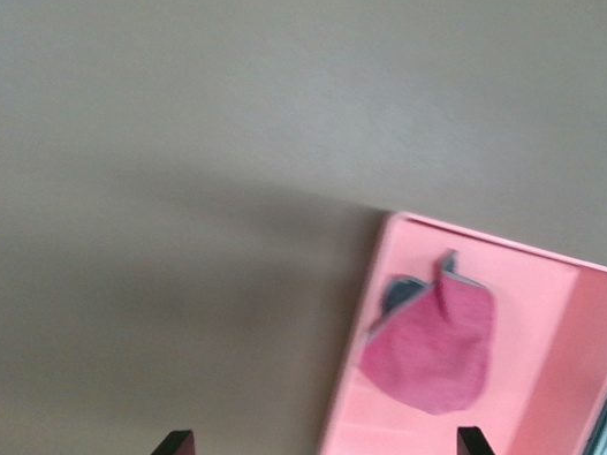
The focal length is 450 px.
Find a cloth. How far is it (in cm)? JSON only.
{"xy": [434, 347], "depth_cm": 46.5}
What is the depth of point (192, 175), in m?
0.447
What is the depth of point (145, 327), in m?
0.481
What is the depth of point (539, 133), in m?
0.459
